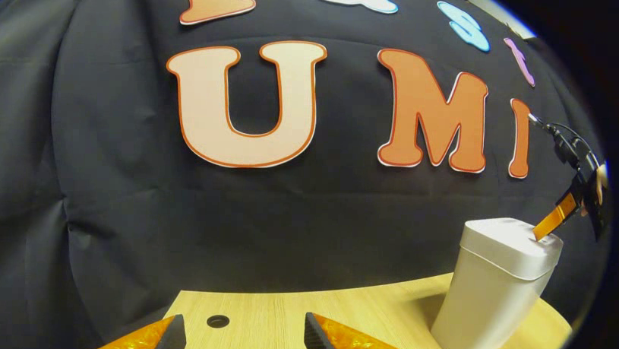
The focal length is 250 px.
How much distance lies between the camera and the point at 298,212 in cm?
55.9

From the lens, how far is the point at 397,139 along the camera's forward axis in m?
0.55

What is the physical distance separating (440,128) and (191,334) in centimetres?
83.5

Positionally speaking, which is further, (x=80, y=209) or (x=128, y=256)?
(x=128, y=256)

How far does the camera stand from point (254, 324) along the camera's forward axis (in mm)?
480

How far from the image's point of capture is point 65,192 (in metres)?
0.31

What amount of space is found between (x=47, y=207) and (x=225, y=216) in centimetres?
41.9

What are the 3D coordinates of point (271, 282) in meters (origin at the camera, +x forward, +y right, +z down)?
(0.602, -0.093, 0.335)

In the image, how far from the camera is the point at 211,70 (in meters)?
0.48

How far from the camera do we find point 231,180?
521mm

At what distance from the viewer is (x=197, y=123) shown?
49.5 cm

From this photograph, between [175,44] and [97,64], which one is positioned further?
[175,44]

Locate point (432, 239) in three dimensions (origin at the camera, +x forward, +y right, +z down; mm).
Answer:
(639, 379, 193)

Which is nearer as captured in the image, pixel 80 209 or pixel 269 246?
pixel 80 209

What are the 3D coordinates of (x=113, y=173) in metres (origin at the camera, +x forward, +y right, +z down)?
(0.422, -0.436, -0.021)

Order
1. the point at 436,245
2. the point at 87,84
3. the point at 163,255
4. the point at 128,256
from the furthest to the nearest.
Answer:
the point at 436,245 → the point at 163,255 → the point at 128,256 → the point at 87,84

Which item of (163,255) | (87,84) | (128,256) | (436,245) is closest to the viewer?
(87,84)

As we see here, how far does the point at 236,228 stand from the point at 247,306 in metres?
0.26

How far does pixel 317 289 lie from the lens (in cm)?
63.0

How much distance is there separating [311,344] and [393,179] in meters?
0.51

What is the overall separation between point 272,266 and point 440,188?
1.692ft

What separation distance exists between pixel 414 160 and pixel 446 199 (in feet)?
0.57

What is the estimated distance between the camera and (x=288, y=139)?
520 mm
